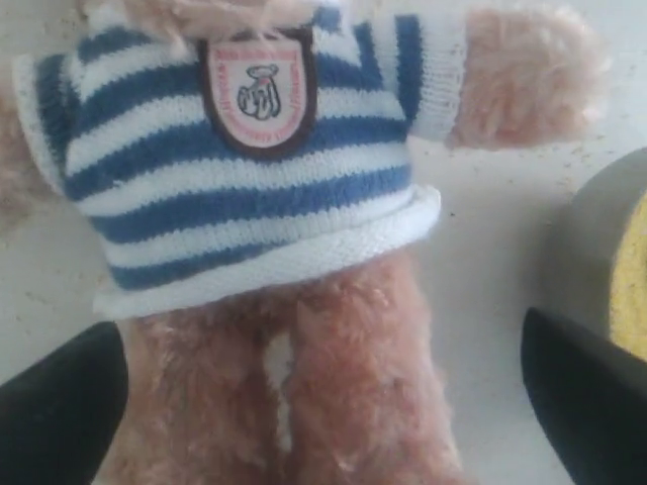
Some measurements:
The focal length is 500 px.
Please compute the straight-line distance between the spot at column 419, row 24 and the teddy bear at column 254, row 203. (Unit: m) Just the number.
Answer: 0.076
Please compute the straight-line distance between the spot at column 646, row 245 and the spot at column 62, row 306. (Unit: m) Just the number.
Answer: 0.231
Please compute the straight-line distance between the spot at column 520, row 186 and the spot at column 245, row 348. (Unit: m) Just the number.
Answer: 0.185
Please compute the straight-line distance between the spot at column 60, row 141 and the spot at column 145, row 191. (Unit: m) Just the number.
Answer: 0.035
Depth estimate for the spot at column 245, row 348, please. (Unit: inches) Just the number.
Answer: 5.8
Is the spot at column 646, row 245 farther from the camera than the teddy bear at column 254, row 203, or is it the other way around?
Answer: spot at column 646, row 245
